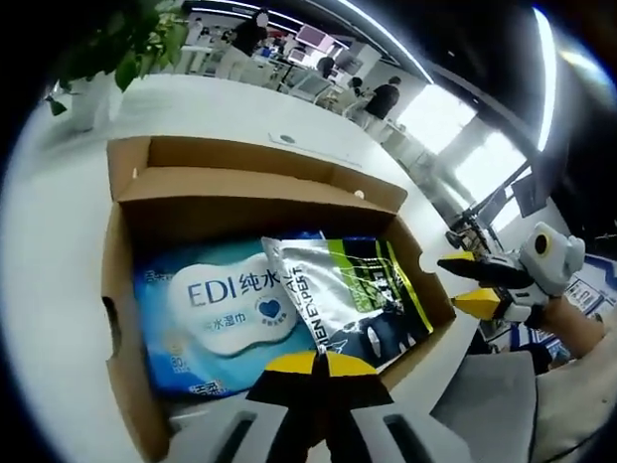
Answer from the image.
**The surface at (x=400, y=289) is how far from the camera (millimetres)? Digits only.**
191

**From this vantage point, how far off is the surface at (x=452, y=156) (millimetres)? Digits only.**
3461

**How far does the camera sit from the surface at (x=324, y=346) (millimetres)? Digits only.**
115

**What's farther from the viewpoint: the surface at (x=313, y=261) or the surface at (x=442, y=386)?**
surface at (x=442, y=386)

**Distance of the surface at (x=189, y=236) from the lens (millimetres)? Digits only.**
140

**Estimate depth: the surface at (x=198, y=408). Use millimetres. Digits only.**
84

